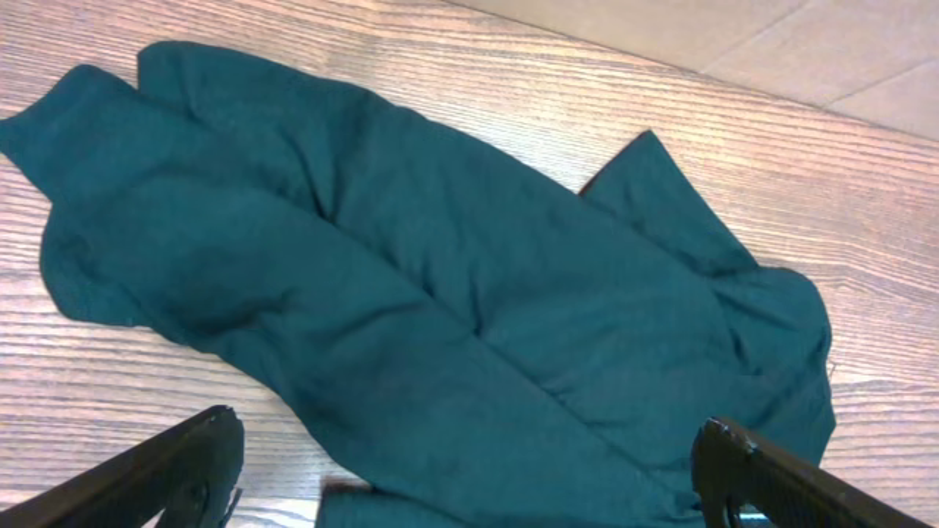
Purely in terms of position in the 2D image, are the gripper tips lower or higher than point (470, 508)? The gripper tips are higher in the 2D image.
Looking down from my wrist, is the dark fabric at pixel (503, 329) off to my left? no
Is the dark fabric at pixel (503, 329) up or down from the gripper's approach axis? The gripper should go down.
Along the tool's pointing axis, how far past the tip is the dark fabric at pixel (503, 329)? Roughly 22.6 cm ahead of the tips.
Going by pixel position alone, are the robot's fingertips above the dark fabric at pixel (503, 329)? No.
